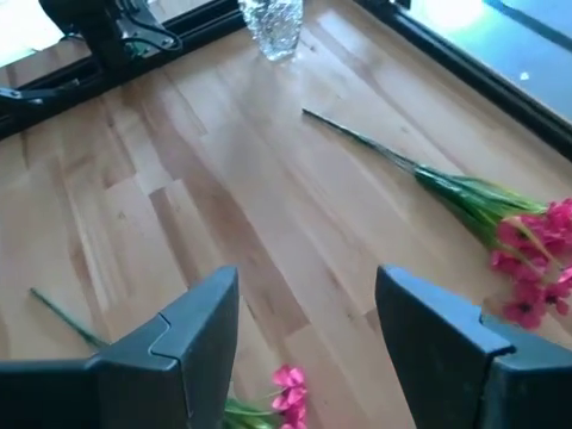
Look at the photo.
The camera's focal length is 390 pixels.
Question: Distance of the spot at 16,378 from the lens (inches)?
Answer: 1.3 inches

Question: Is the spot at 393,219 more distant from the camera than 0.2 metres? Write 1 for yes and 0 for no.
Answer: 1

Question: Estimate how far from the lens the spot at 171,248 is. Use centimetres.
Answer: 41.5 centimetres

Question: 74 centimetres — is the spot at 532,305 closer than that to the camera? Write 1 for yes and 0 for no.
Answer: 1

